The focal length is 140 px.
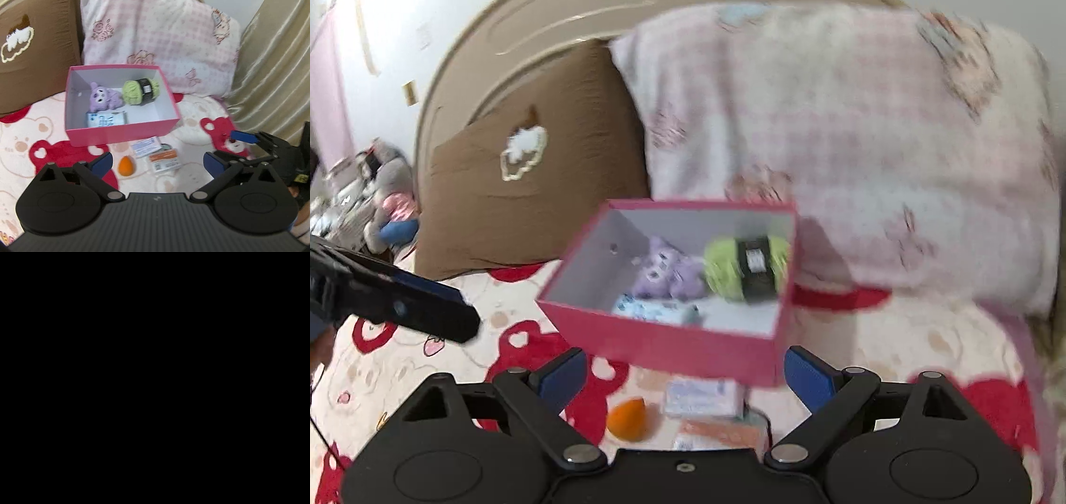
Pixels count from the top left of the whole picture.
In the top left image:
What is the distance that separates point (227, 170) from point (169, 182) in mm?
332

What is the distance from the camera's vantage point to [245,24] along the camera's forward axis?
2.059 ft

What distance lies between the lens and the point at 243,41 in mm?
707

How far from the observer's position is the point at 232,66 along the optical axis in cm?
56.0

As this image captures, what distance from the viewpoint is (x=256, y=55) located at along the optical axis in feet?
2.200

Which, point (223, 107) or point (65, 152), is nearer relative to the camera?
point (65, 152)

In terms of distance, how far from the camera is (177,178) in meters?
0.392

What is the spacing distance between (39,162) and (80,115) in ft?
0.623

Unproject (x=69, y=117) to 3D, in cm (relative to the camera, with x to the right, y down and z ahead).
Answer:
(-22.2, -0.5, 32.4)

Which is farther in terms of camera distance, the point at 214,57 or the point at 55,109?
the point at 214,57

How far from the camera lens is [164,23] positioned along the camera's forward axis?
1.268 feet

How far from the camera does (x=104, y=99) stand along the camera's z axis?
414mm

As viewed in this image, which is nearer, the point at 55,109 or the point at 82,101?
the point at 55,109

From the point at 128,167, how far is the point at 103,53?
0.346 m

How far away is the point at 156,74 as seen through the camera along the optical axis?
0.473 metres

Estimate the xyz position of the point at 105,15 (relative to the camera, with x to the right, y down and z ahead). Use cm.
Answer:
(-14.5, -29.8, 31.6)

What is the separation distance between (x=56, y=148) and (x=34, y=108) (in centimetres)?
16.8
